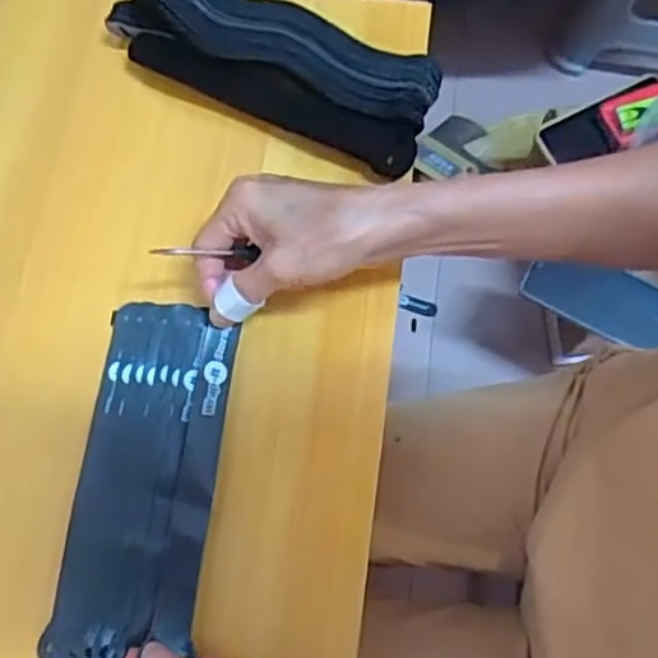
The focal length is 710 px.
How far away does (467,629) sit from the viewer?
47.9cm

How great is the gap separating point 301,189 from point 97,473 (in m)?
0.195

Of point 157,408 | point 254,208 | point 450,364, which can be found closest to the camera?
point 254,208

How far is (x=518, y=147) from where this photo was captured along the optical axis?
96.8cm

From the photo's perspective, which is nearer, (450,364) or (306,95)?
(306,95)

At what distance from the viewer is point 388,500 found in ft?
1.502

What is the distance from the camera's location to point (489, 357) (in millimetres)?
924

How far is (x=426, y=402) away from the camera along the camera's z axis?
0.495 metres

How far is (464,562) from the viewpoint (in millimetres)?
502

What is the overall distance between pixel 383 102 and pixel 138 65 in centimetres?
16.1

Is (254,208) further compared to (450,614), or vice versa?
(450,614)

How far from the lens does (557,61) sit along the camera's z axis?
1.031 metres

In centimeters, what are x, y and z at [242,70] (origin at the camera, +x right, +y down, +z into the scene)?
(-5.4, -16.1, 44.3)

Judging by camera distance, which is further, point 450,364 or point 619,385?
point 450,364

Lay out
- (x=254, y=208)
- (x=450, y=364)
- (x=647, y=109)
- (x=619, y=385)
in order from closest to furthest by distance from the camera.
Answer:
(x=254, y=208)
(x=619, y=385)
(x=647, y=109)
(x=450, y=364)

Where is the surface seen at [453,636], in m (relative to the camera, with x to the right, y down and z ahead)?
(0.083, 0.205, 0.474)

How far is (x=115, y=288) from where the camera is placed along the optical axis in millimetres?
433

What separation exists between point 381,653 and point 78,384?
25.9 centimetres

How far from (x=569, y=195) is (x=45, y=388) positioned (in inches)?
12.21

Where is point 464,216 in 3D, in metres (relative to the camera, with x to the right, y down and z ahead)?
(0.068, -0.056, 0.356)

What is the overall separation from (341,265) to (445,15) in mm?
657

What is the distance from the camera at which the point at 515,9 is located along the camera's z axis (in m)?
0.885

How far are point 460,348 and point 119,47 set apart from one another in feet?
1.918
